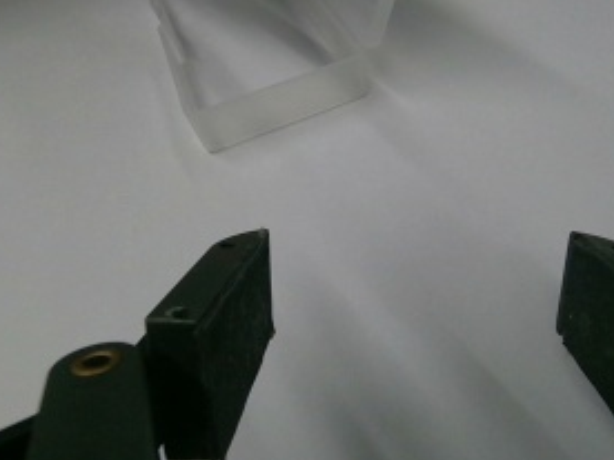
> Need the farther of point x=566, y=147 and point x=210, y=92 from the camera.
point x=210, y=92
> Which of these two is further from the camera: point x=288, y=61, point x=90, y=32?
point x=90, y=32
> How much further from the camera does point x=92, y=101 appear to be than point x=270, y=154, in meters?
0.047 m
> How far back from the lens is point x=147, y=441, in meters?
0.054 m
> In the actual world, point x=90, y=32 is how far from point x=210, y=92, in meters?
0.104 m
